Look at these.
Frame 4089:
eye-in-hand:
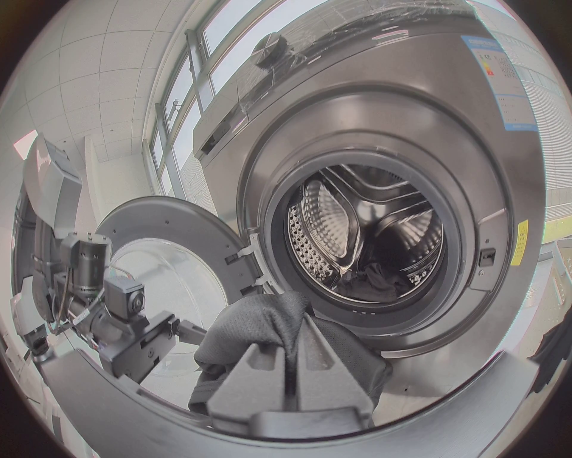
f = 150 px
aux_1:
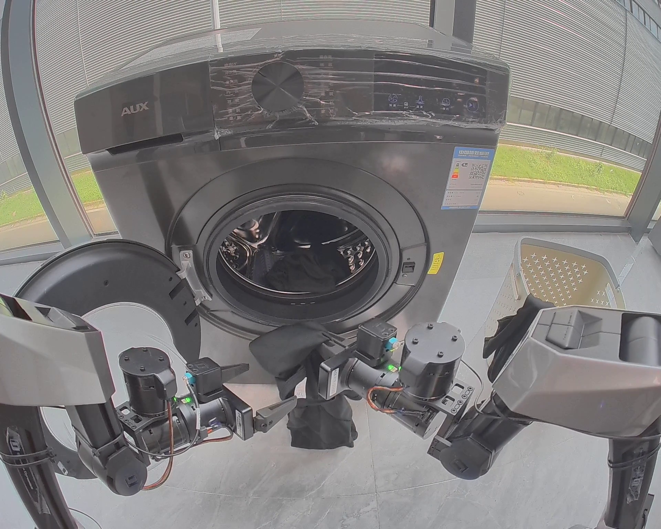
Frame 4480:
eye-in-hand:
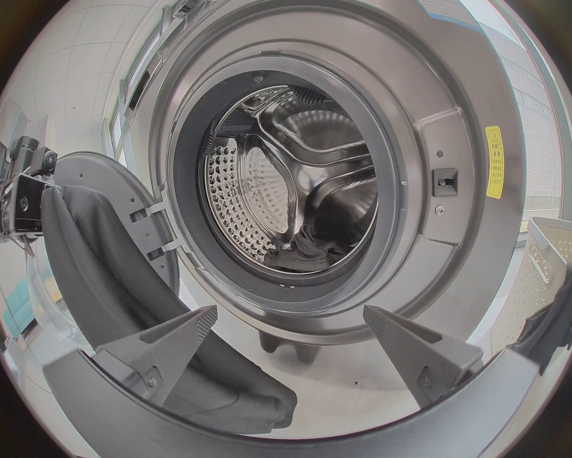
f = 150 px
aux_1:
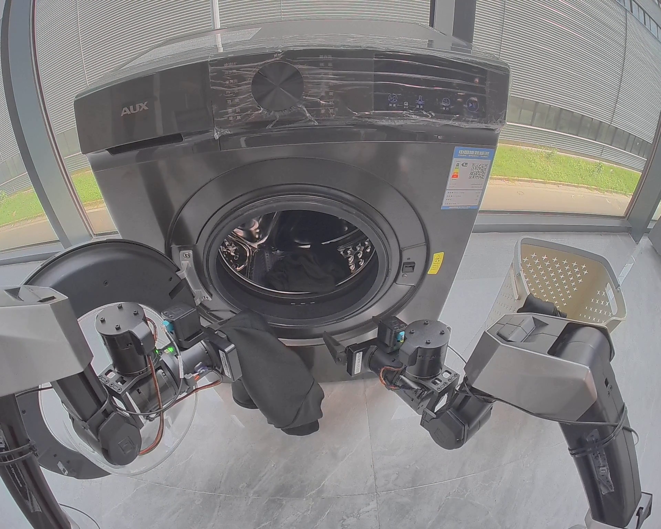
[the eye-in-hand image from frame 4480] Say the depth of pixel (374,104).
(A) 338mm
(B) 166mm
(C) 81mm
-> (C)
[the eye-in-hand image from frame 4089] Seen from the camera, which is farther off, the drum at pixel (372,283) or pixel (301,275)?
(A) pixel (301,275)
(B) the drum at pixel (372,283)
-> (A)
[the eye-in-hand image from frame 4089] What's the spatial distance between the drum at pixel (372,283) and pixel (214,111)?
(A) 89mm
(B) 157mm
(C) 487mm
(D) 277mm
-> (C)
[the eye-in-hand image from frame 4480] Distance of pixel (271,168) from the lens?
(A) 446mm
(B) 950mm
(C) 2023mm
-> (A)
